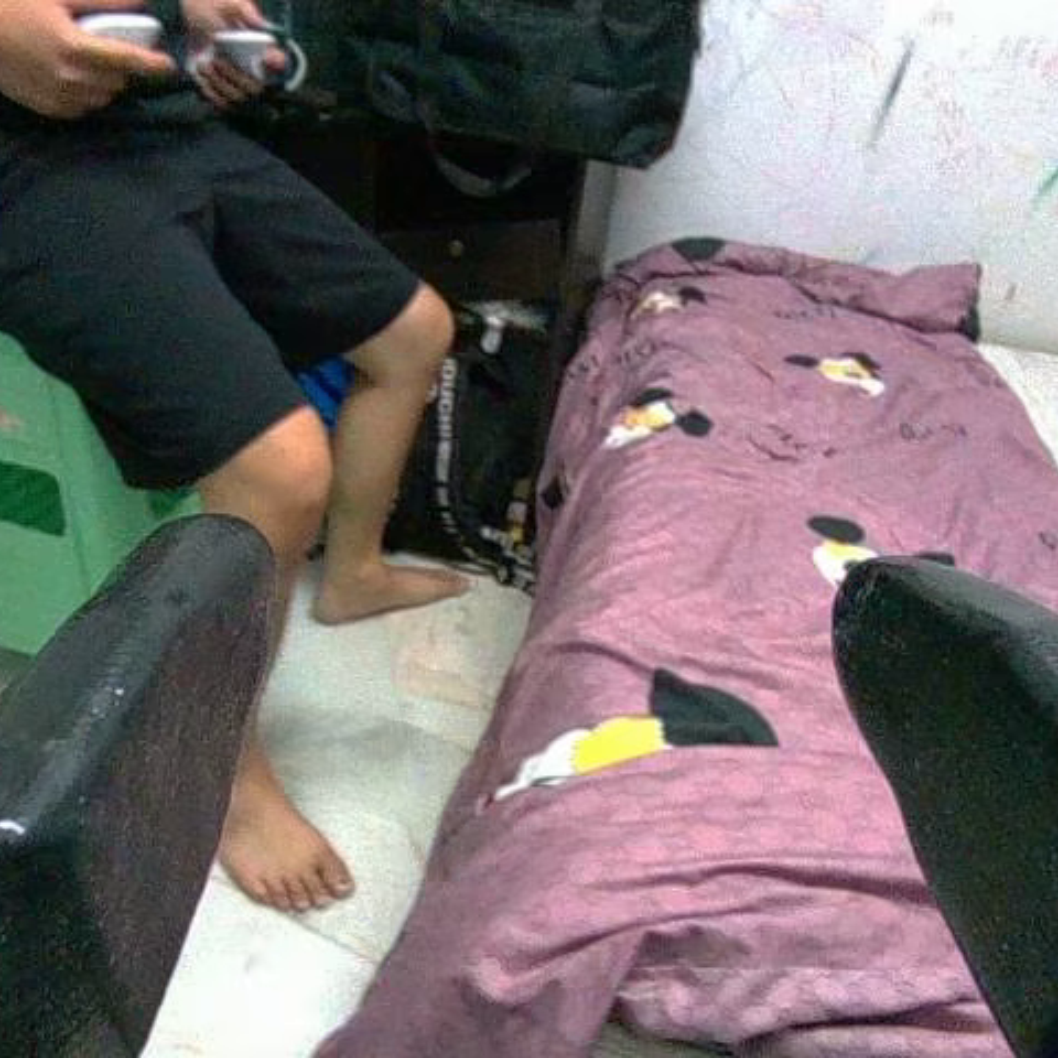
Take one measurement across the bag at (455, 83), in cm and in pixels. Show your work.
Real size ≈ 45.0 cm
Edge pixels: (329, 83), (688, 83)
Size in the image = 688 - 329 = 359 px
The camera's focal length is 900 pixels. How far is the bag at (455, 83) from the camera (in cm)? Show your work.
Distance from the camera = focal length × real size / size in the image = 900 × 45.0 / 359 = 112.8 cm
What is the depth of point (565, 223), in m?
1.160
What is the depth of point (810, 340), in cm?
122.9
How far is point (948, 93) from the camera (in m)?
1.303
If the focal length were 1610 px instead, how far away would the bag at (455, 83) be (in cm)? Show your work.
Distance from the camera = focal length × real size / size in the image = 1610 × 45.0 / 359 = 201.8 cm
